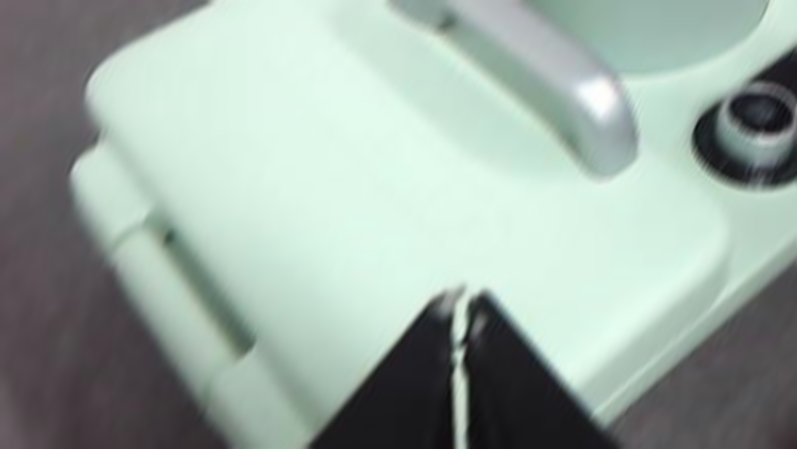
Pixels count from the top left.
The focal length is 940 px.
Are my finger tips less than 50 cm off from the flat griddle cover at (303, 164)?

yes

